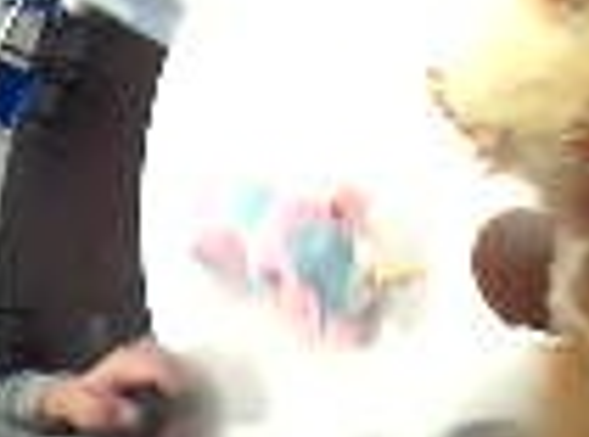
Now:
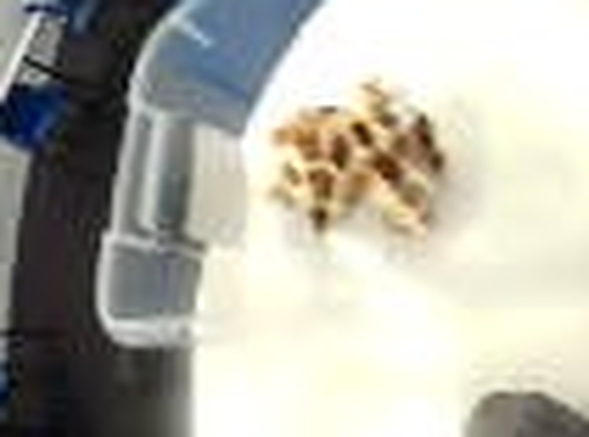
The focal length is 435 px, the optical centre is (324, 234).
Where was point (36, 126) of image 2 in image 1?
[13, 109]
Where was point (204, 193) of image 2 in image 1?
out of view
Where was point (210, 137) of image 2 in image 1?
out of view
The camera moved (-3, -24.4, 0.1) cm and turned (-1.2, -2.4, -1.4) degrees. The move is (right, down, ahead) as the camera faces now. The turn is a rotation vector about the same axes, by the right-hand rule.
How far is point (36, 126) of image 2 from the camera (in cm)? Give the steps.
Same point in image 1: (13, 109)
Lens distortion: too large to triangulate
Depth by eye ≈ 265.7 cm
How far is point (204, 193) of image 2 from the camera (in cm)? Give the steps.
Same point in image 1: out of view, so can't triangulate
Depth by eye ≈ 38.6 cm
